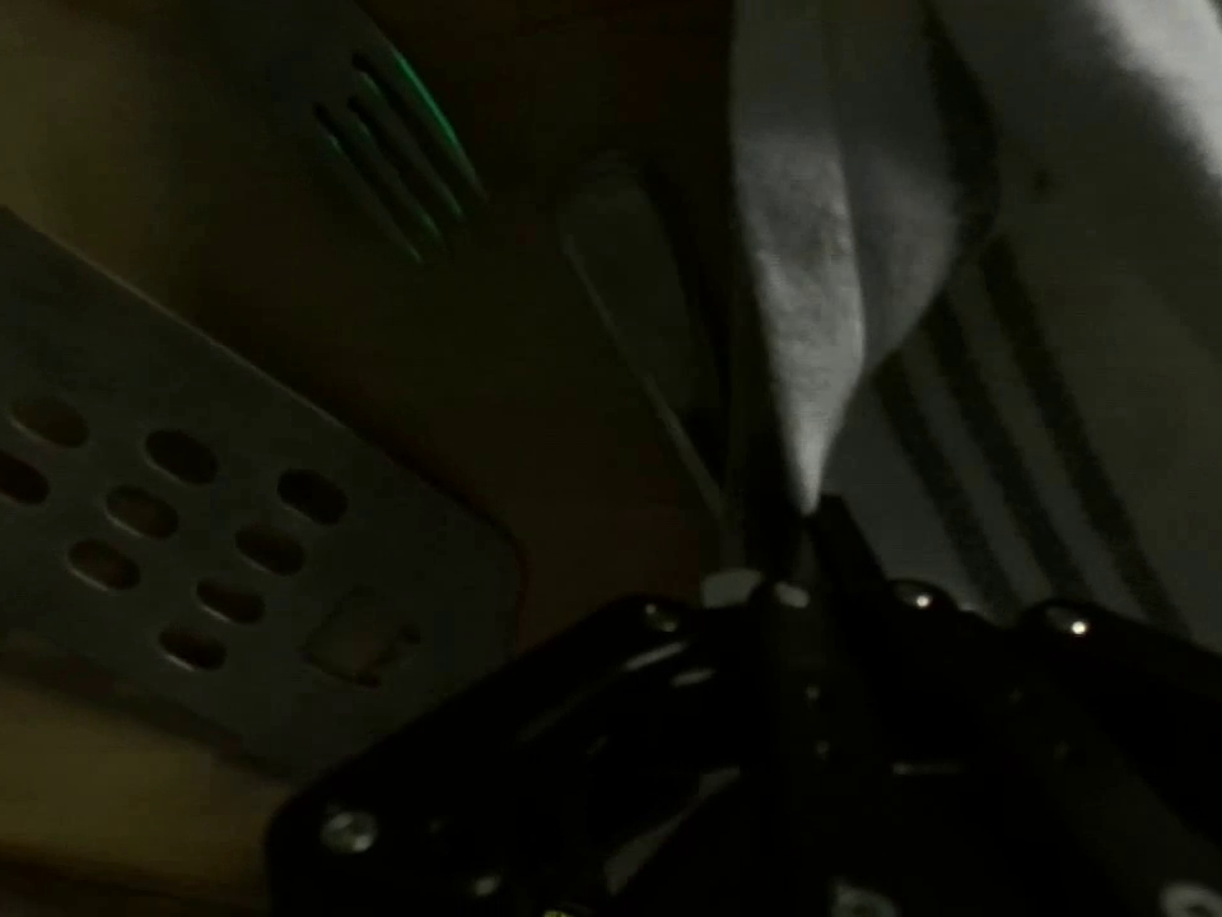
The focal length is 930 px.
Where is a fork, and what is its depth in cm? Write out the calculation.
Pixel: (337, 84)
Endpoints: (304, 147), (404, 58)
Span in the image = sqrt((404 - 304)**2 + (147 - 58)**2) = 134 px
Real span ~ 2.6 cm
Depth = focal length * real span / span in the image = 930 * 2.6 / 134 = 18.0 cm
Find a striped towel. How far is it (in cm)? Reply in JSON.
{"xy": [1050, 466], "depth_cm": 16.4}
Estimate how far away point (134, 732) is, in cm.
23.8
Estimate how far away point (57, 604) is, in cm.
21.3
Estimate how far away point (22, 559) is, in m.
0.206
